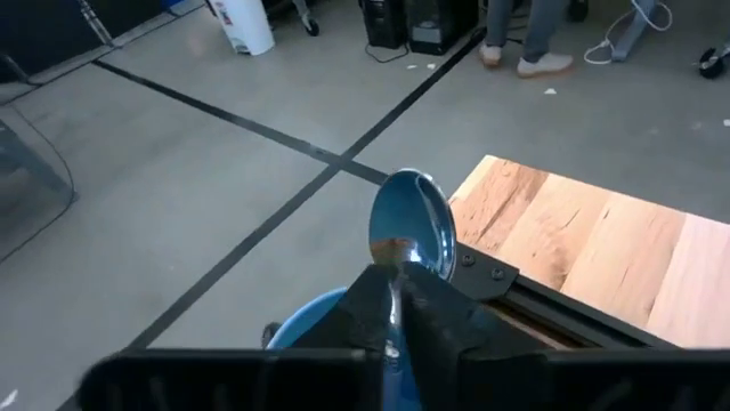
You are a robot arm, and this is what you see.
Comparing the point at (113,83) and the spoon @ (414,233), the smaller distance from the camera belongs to the spoon @ (414,233).
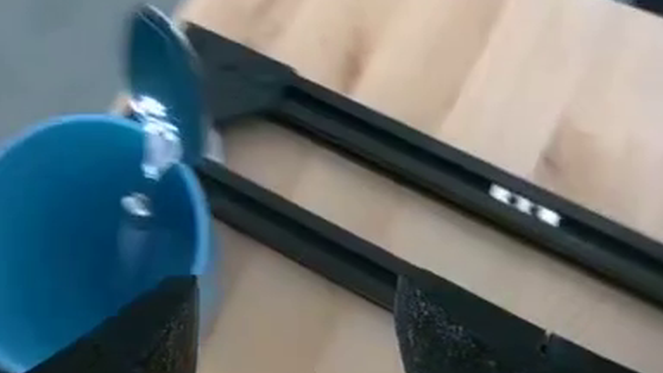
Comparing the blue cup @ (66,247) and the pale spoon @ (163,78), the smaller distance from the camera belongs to the pale spoon.
